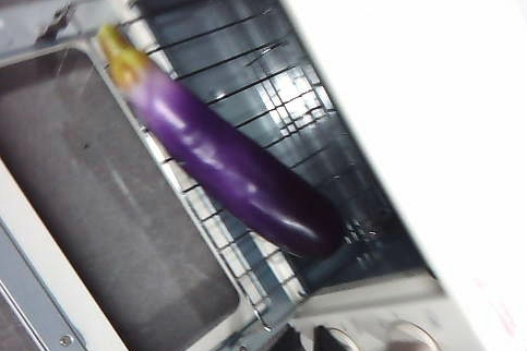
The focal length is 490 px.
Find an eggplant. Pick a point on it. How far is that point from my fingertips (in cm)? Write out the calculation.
Where the fingertips would meet: at (308, 342), depth ≈ 12.3 cm
Eggplant: at (225, 166), depth ≈ 30.3 cm
Ahead = object depth − fingertip depth = 30.3 − 12.3 = 18.0 cm
Right of the fingertips ≈ -5.0 cm
Down from the fingertips ≈ -6.6 cm
Total distance = √(ahead² + right² + down²) = √(18.0² + (-5.0)² + (-6.6)²) = 19.8 cm
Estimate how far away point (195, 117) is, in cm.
29.6
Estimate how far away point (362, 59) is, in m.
0.267
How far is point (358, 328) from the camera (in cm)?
34.4
